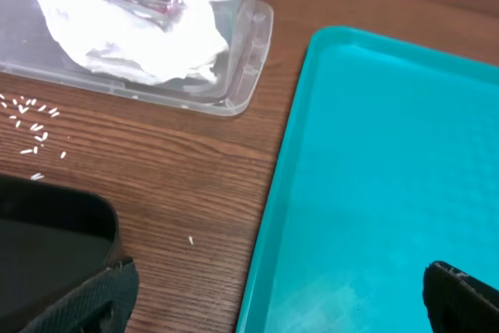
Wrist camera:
Query: Would a 0.4 meters advance of the TCP along its approach vector fall short of the teal tray at (426, 175)? (yes/no)
Result: No.
Query: State the lateral offset of the teal tray at (426, 175) with respect to the gripper tips.
Result: Right: 0.125 meters.
